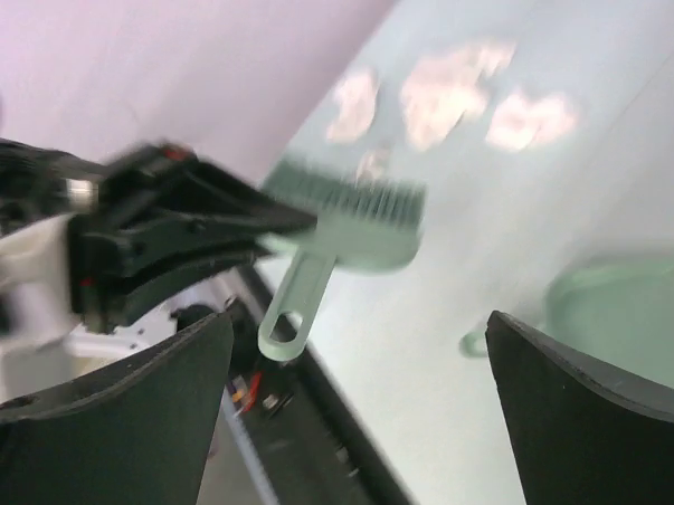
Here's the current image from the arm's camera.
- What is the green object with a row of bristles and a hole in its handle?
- It is a small green hand brush.
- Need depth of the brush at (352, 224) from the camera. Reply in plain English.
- From where the picture was taken, the brush at (352, 224) is about 27.4 centimeters away.
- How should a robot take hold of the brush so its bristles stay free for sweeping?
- Grip it by the handle.
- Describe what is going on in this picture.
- A black robot gripper holds a small green brush above a pale table with crumpled pale scraps and another green item on it, while two dark gripper fingers show at the bottom edge.
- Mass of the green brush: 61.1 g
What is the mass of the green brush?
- 61.1 g
